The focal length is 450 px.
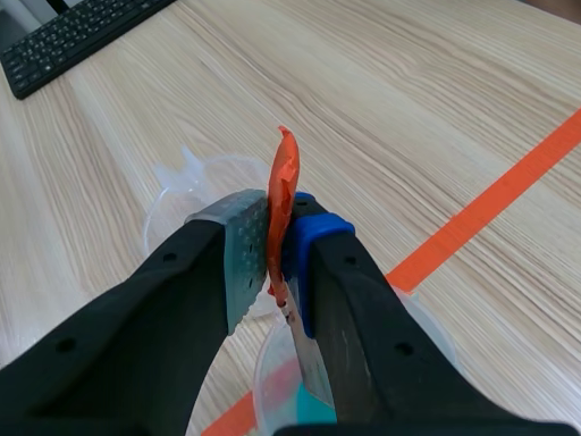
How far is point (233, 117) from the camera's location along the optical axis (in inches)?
17.72

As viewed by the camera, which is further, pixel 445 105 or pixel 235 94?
pixel 235 94

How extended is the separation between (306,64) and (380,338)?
16.79 inches

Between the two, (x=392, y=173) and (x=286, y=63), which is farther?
(x=286, y=63)

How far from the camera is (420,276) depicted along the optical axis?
1.003 ft

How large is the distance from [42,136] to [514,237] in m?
0.522

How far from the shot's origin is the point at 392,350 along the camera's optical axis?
66 mm

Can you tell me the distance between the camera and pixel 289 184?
0.111m

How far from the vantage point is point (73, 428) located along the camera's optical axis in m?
0.048

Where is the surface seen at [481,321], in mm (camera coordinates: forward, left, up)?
(279, -122, -66)

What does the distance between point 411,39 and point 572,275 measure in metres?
0.269

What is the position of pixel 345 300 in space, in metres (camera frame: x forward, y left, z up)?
(0.078, -0.010, -0.014)

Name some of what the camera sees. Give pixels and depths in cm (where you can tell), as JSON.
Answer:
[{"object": "empty cup", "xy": [187, 193]}, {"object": "blue beaker", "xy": [312, 403]}, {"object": "orange tag", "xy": [284, 187], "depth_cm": 11.1}]

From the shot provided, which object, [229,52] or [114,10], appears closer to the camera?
[229,52]

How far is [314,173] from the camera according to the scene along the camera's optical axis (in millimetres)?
382

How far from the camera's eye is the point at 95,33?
23.53 inches

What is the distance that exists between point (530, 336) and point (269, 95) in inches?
12.51

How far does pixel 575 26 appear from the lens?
1.204ft
